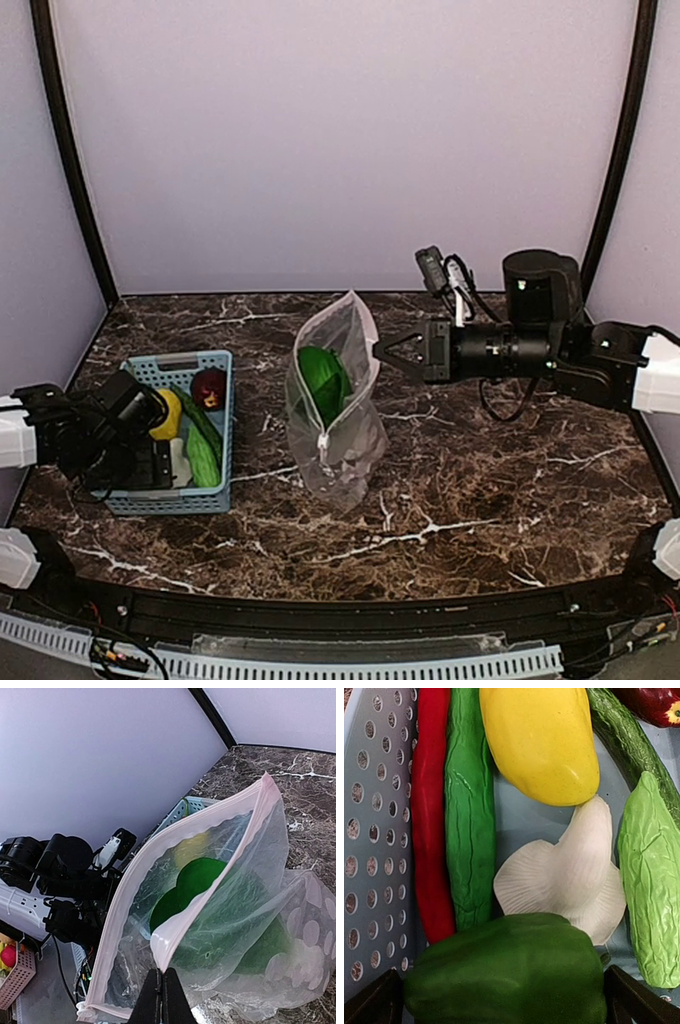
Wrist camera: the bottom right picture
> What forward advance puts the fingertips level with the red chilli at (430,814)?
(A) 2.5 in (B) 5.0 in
A
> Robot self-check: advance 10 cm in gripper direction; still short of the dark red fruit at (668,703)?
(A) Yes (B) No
B
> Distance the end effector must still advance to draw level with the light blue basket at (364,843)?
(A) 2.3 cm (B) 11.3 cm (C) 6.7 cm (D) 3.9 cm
A
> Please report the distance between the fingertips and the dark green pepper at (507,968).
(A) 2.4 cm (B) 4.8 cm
A
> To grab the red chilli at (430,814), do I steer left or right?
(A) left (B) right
A
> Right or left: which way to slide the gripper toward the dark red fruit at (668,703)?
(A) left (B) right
B
